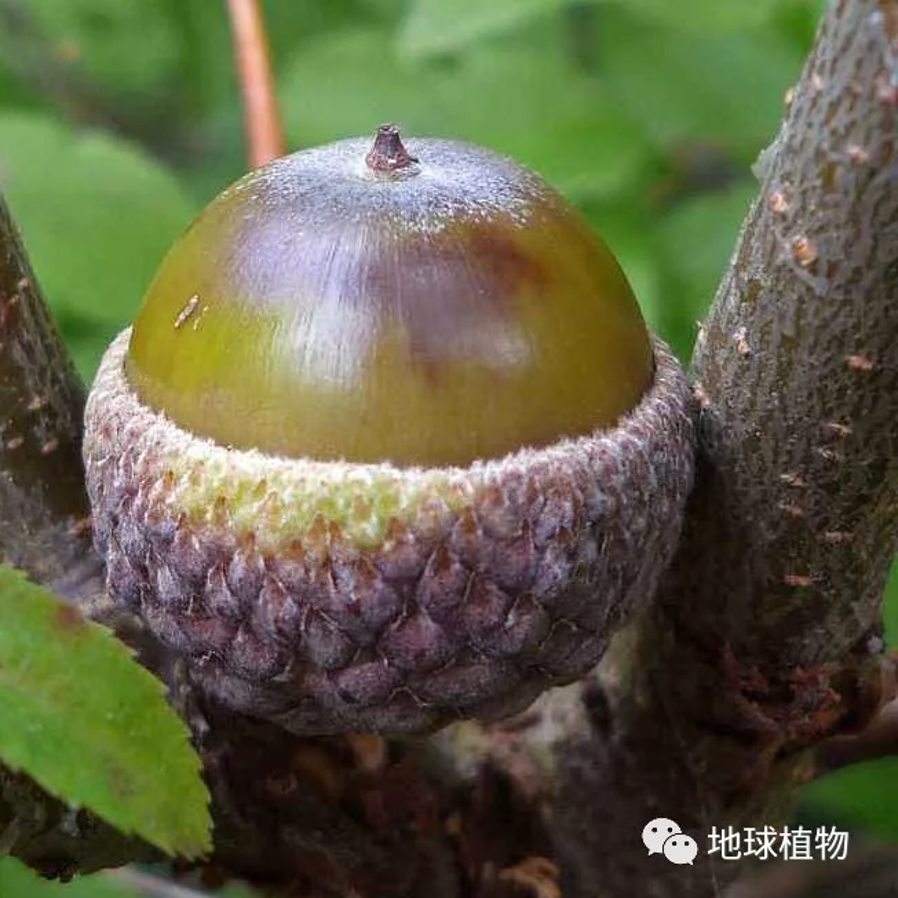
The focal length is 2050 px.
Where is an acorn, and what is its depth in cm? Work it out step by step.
Pixel: (389, 441)
Edges: (179, 654), (590, 232)
Apparent size = √((590 - 179)² + (654 - 232)²) = 589 px
Real size ≈ 2.1 cm
Distance from the camera = focal length × real size / apparent size = 2050 × 2.1 / 589 = 7.3 cm
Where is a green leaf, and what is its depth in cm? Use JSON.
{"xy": [29, 685], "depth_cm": 6.0}
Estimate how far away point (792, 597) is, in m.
0.08
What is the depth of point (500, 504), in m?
0.07
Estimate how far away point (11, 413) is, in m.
0.08
